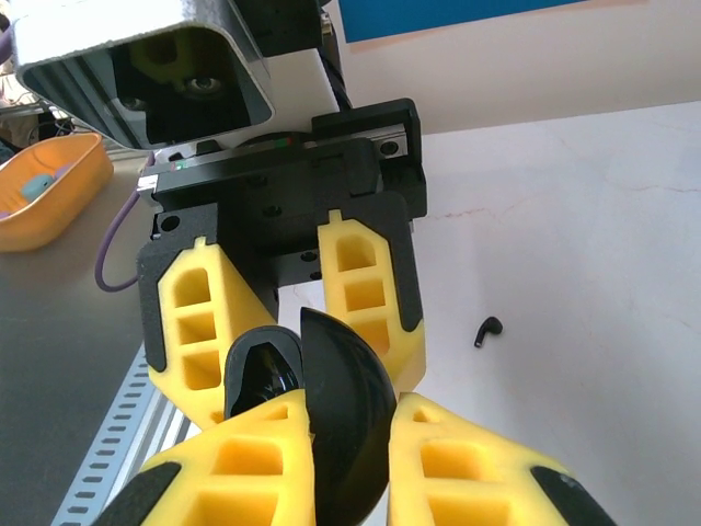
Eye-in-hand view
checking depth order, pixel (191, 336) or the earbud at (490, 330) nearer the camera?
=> pixel (191, 336)
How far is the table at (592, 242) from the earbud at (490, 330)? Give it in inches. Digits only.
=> 6.1
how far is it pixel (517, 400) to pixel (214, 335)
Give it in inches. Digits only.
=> 11.2
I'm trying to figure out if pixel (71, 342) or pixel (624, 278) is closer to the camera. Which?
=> pixel (624, 278)
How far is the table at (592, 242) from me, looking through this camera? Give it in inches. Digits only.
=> 17.0
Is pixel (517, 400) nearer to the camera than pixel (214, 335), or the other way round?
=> pixel (214, 335)
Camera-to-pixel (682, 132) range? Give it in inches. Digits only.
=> 21.0
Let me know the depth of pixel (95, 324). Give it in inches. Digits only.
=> 19.2
